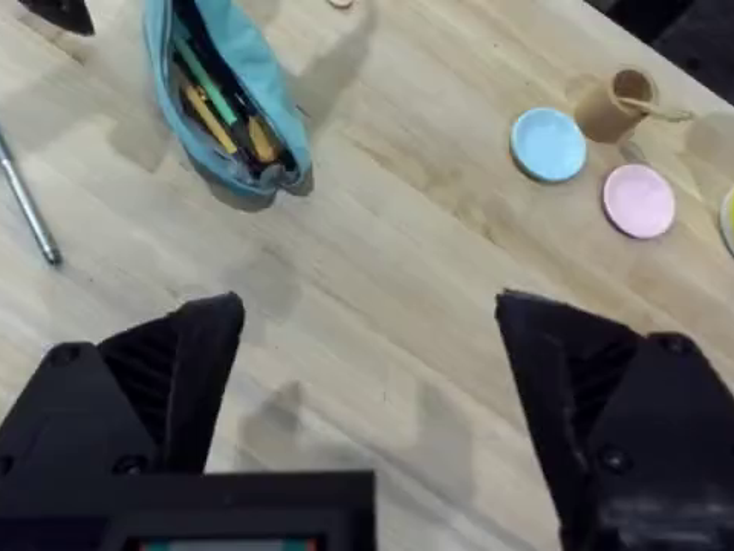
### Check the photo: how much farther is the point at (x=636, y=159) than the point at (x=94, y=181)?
Roughly 10.6 centimetres.

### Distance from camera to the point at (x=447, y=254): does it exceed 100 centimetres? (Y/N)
N.

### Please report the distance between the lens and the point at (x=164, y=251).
Roughly 48.4 centimetres.

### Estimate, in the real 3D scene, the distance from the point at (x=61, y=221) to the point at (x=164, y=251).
Roughly 8.8 centimetres.

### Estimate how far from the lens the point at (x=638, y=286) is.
Roughly 55.8 centimetres.

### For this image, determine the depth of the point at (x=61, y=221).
Roughly 47.5 centimetres.

